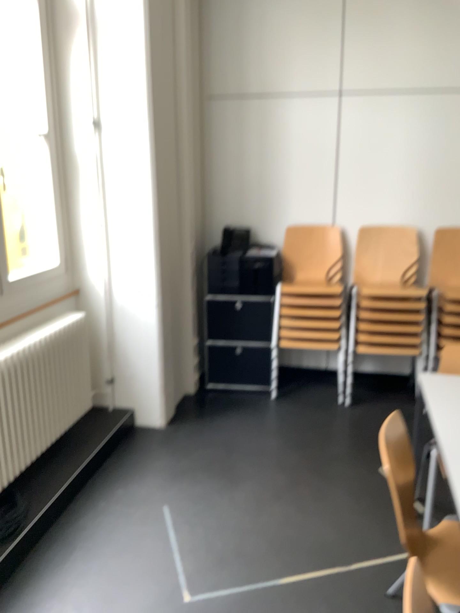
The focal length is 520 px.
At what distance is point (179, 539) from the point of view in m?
2.28

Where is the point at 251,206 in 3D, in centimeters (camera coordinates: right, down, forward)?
(17, -73, 400)

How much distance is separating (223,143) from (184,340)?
5.00ft

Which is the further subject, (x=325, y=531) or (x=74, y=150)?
(x=74, y=150)

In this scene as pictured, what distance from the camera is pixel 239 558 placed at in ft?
7.13

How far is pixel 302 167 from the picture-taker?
383cm

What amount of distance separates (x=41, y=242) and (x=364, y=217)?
227cm

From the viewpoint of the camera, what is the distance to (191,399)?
3.68m

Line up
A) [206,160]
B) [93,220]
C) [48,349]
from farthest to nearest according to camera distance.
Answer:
[206,160]
[93,220]
[48,349]

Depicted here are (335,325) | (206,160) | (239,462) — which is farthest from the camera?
(206,160)

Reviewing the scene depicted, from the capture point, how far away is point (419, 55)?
3.50m

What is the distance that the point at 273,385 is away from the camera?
12.4 feet

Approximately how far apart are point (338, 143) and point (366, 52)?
0.62m

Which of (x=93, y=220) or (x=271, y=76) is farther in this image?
(x=271, y=76)

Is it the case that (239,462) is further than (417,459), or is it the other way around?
(239,462)

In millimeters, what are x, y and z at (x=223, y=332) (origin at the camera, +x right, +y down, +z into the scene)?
(-46, 247, 3863)

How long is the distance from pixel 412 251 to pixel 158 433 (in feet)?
7.16

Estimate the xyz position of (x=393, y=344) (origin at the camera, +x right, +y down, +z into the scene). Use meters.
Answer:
(1.15, 0.32, 3.64)

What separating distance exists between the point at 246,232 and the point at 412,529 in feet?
8.99

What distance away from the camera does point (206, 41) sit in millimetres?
3779

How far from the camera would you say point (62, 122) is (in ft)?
9.44

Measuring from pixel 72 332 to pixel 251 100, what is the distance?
2165mm

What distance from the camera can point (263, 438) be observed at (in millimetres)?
3135
